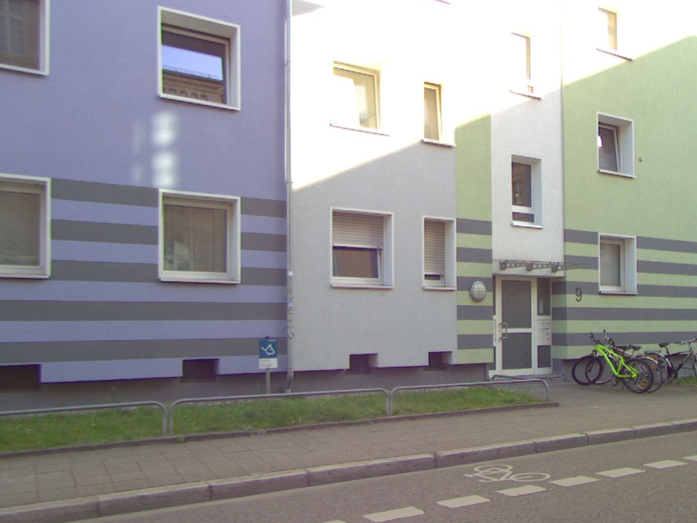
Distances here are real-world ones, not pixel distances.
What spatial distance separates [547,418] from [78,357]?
22.4 feet

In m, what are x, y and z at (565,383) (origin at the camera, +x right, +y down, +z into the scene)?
(4.57, 2.46, 12.31)

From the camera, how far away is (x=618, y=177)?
14309 millimetres

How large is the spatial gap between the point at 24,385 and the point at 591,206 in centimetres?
1185

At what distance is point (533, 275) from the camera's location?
1351 centimetres

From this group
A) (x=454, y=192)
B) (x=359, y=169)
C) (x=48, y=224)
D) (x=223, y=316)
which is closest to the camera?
(x=48, y=224)

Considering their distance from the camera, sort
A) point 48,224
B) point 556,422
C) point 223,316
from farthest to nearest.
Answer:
point 223,316, point 48,224, point 556,422

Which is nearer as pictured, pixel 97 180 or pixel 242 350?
pixel 97 180

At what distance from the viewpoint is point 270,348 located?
379 inches

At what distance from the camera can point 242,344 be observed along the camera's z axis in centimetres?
994

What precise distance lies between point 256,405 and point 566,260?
7.89 metres

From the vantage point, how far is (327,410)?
8402 mm

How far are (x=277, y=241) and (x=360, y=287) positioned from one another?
173cm

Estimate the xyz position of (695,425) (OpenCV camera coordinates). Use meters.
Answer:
(5.25, 2.37, 8.75)

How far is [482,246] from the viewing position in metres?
12.4

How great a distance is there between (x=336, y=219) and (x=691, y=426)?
6704 mm

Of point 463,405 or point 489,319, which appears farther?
point 489,319

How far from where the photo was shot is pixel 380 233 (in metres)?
11.6

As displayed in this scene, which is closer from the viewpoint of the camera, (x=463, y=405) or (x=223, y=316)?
(x=463, y=405)

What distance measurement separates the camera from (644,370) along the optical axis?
1200cm

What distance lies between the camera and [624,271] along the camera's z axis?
47.6 feet

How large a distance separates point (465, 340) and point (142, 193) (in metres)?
6.50

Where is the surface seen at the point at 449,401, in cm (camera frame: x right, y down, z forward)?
(165, 219, 965)
